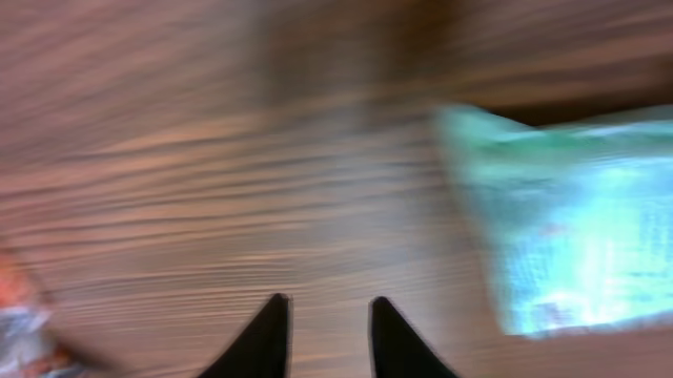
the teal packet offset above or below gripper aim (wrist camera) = up: 2 centimeters
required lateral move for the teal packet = right
